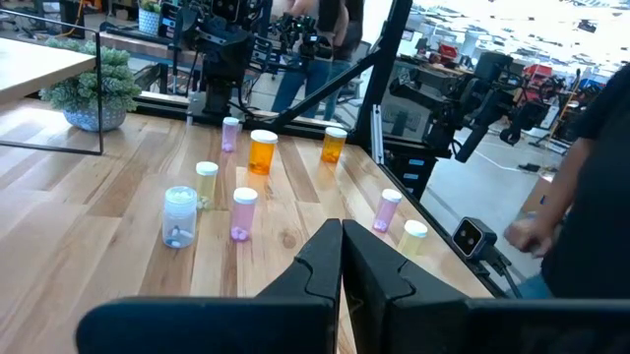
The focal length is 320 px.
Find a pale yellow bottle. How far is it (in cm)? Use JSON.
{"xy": [414, 235], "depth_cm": 39.3}
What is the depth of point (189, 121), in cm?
70.4
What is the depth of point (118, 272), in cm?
31.1
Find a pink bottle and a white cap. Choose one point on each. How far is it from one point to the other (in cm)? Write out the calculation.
Pink bottle: at (390, 196), depth: about 46.7 cm
White cap: at (246, 196), depth: about 37.0 cm
Gap in the image plane: about 18.9 cm
Depth gap = 46.7 - 37.0 = 9.7 cm
Straight-line distance = sqrt(gap in the image plane^2 + depth gap^2) = sqrt(18.9^2 + 9.7^2) = 21.2 cm
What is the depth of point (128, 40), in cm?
167.1
